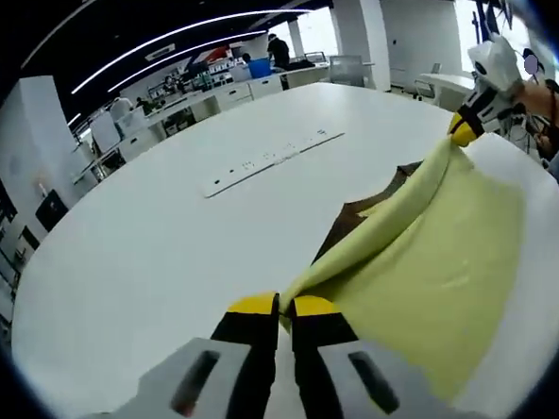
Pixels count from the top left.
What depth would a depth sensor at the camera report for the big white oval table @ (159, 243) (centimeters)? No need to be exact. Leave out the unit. 25
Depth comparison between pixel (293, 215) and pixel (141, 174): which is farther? pixel (141, 174)
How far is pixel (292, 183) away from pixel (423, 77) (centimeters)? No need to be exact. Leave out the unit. 231
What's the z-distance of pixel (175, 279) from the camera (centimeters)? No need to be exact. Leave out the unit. 20
